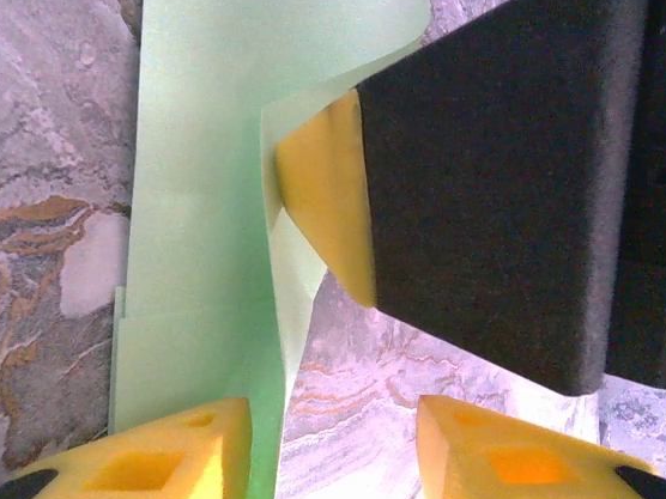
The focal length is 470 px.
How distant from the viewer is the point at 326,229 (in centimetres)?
8.4

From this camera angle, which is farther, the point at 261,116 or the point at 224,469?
the point at 261,116

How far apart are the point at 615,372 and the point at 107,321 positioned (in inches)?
3.33

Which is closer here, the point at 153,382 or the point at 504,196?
the point at 504,196

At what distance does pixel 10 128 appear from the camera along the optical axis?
0.071 meters

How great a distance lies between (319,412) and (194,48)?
98 mm

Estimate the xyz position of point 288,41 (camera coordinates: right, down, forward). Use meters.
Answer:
(-0.012, -0.055, 0.124)

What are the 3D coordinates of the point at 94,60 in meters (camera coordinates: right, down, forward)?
(-0.042, -0.034, 0.082)

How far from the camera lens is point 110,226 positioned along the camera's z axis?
8.4 cm

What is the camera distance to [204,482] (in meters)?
0.063

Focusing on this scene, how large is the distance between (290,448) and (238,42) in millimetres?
101

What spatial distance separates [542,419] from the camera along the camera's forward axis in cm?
34.0

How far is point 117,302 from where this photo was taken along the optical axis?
84 millimetres

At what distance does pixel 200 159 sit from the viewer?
10.0 cm

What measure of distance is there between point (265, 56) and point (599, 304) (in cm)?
9.4

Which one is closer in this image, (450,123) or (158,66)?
(450,123)

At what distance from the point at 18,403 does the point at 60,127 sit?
0.045m

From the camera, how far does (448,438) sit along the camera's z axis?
0.234 feet

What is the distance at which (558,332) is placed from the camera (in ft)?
0.216

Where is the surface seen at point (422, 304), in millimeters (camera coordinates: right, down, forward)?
(14, 9, 74)

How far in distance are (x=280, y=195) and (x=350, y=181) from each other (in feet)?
0.150

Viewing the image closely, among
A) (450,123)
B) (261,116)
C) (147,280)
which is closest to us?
(450,123)

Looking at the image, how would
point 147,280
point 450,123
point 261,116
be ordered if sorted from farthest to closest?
point 261,116, point 147,280, point 450,123
